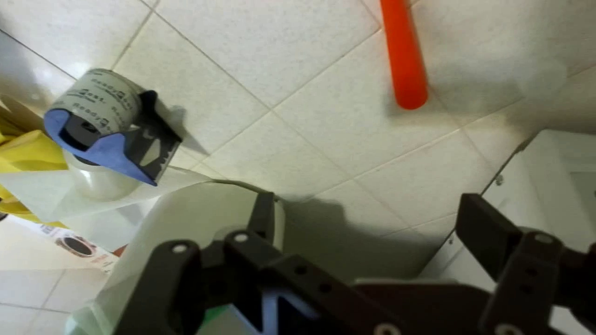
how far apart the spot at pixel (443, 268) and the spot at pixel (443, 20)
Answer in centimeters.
About 25.5cm.
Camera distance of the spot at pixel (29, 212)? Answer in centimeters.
Maybe 37.4cm.
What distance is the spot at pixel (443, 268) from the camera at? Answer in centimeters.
Estimated at 36.1cm.
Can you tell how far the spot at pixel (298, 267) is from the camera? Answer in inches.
About 3.7in.
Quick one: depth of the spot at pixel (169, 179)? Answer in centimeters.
Depth: 35.8cm.
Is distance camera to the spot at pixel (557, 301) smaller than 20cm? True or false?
true
